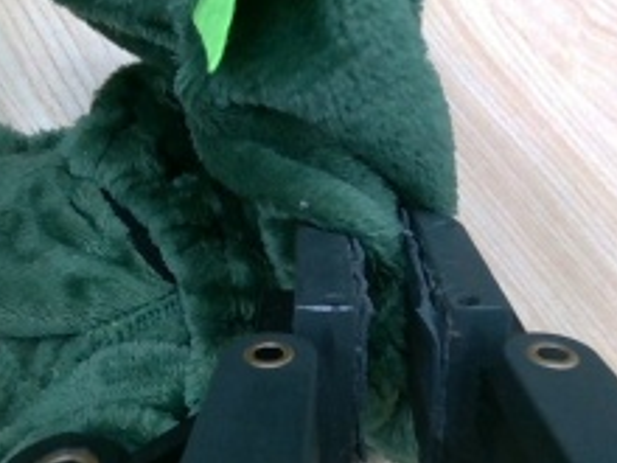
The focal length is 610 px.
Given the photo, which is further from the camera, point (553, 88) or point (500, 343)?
point (553, 88)

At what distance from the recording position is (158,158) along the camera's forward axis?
0.174m

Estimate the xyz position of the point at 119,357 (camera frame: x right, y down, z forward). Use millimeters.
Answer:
(-46, 31, 151)

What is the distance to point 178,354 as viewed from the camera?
0.152m

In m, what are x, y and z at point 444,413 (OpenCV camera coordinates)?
(0.018, 0.023, 0.078)

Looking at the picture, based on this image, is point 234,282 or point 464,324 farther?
point 234,282

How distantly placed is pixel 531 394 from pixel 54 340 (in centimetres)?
12.9

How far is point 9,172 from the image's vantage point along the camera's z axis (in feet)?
0.549

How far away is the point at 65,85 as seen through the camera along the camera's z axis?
0.218m

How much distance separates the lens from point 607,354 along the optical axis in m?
0.186

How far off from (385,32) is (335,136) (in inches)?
0.67

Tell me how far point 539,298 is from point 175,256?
11.5cm

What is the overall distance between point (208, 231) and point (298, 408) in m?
0.108

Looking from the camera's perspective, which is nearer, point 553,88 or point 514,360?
point 514,360

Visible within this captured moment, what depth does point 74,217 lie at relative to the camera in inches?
6.55

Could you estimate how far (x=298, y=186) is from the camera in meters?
0.094

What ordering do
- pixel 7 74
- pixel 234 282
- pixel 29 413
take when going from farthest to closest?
pixel 7 74 > pixel 234 282 > pixel 29 413

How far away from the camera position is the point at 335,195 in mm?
93

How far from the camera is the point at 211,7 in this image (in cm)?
8.8

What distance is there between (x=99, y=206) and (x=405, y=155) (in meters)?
0.103

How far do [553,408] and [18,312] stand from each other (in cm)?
13.3

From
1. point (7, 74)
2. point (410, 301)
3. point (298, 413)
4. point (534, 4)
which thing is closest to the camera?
point (298, 413)

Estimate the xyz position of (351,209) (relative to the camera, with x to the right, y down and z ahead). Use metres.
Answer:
(0.007, -0.003, 0.093)
